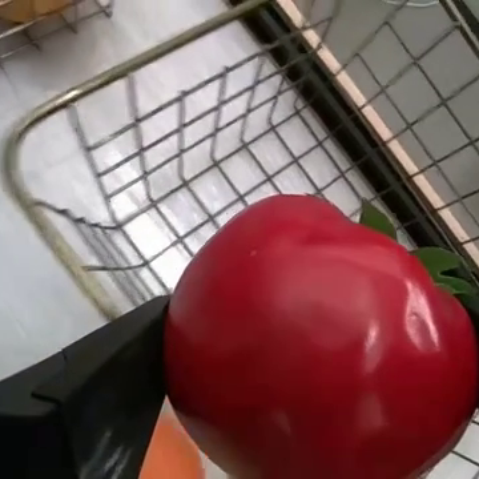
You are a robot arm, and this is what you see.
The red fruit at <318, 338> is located 0.027m from the end effector's fingertips.
